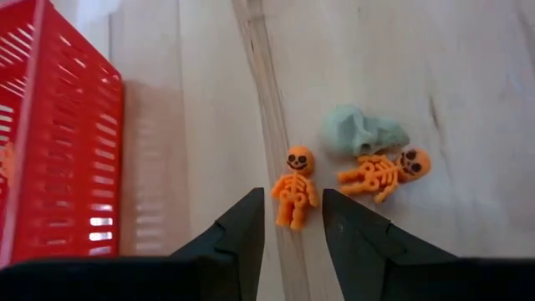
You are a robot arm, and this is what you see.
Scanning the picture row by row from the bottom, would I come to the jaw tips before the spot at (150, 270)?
No.
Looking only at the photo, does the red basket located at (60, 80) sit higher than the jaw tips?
Yes.
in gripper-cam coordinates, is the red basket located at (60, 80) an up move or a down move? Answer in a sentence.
Seen from the hand camera, aiming at the red basket located at (60, 80) calls for a shift up.
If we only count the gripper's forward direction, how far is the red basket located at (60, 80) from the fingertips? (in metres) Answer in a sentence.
For the fingertips to be even with the red basket located at (60, 80), the arm must advance 0.028 m.
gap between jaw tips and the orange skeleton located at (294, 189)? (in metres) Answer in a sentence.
The orange skeleton located at (294, 189) lies roughly 0.005 m from the fingertips.
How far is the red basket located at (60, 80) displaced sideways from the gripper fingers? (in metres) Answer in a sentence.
Measured left/right from the fingertips, the red basket located at (60, 80) sits 0.105 m left.
